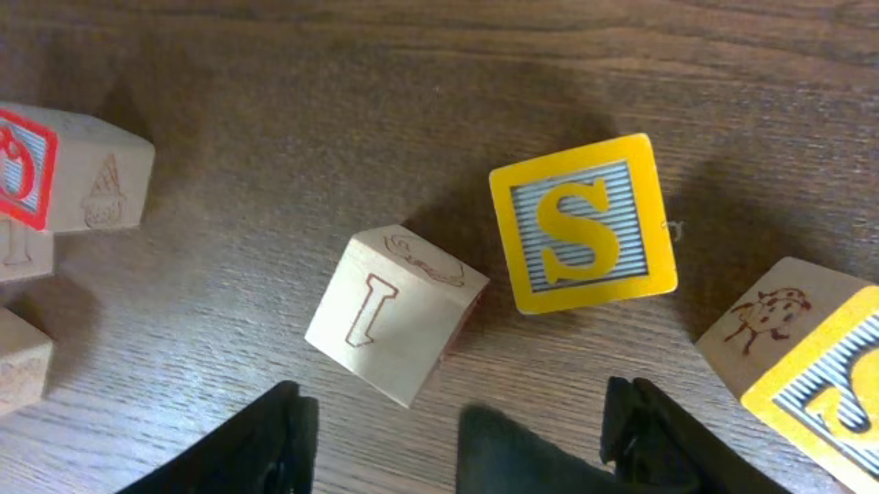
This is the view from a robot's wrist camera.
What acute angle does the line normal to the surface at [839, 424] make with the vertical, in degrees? 2°
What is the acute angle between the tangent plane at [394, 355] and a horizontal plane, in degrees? 2°
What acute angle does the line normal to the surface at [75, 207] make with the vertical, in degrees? 90°
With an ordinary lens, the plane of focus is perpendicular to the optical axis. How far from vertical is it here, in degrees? 73°
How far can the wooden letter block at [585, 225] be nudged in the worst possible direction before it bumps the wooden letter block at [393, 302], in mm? 9 mm
